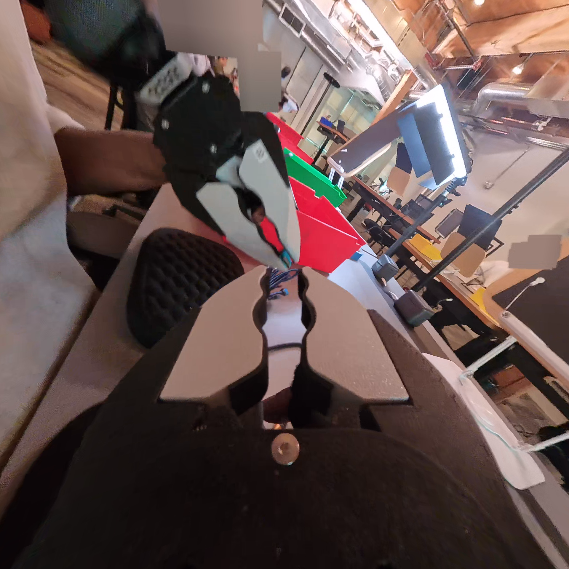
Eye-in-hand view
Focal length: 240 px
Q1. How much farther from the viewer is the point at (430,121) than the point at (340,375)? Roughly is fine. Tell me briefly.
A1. 63 cm behind.

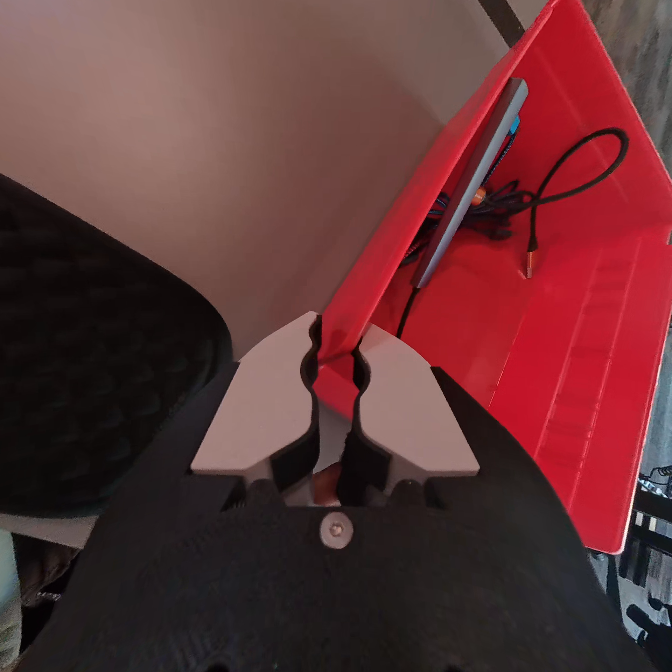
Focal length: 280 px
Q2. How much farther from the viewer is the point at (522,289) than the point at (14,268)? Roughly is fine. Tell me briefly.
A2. 18 cm behind.

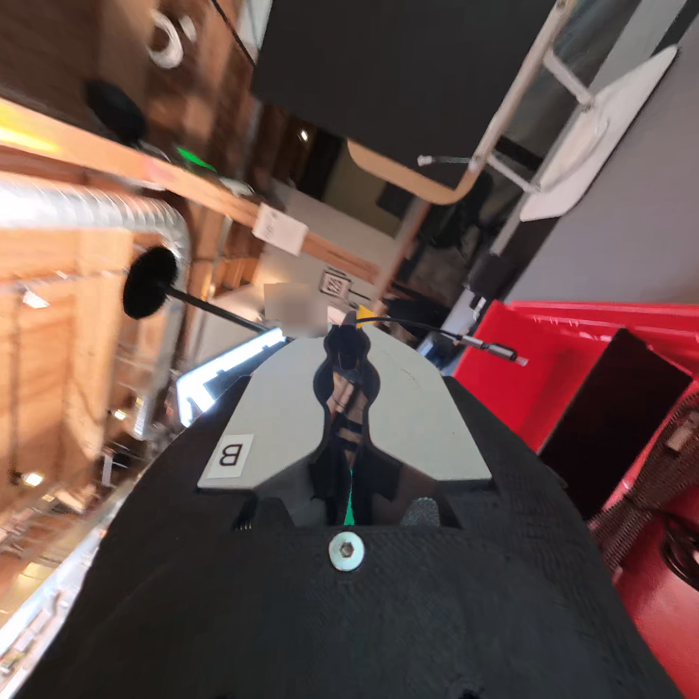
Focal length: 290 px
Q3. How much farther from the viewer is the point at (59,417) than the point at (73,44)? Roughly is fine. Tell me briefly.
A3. 136 cm behind.

